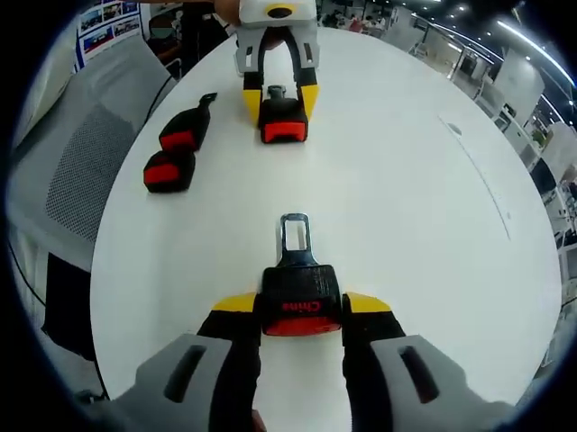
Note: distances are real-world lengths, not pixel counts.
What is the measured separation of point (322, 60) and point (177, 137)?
441mm

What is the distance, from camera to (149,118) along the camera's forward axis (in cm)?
24.5

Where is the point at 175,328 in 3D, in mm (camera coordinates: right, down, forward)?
(-92, 88, 108)

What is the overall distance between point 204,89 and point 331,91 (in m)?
0.250

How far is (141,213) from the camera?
0.503 feet

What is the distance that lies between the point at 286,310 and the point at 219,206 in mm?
110

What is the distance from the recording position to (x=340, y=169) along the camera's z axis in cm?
19.7

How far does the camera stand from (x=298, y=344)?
0.374ft

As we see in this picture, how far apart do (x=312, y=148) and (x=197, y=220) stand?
5.68 inches

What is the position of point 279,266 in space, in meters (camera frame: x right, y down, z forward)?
(-0.010, 0.036, 0.132)

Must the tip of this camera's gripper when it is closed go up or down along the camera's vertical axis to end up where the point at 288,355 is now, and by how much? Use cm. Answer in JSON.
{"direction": "down", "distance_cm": 3.7}

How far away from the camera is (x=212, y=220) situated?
157 millimetres

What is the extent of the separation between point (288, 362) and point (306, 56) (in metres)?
0.292

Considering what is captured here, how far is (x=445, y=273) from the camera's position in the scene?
145 mm

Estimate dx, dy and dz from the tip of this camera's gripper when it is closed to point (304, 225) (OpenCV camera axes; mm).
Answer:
(4, -54, 33)

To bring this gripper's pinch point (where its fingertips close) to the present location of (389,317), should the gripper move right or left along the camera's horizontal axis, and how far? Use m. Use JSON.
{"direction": "right", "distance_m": 0.041}

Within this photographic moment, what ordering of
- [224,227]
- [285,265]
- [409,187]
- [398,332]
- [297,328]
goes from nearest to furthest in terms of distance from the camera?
[398,332], [297,328], [285,265], [224,227], [409,187]

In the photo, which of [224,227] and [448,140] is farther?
[448,140]

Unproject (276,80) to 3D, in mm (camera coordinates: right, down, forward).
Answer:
(-35, -267, 307)

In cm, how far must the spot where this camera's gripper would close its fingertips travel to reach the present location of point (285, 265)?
3.0

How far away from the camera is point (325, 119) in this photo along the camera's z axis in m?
0.246

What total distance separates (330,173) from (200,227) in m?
0.137

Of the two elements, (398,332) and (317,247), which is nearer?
(398,332)

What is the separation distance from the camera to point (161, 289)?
122 mm

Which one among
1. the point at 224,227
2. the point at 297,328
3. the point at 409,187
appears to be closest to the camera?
the point at 297,328

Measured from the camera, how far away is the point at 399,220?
0.562 feet

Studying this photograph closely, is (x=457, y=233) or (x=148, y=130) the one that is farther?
(x=148, y=130)
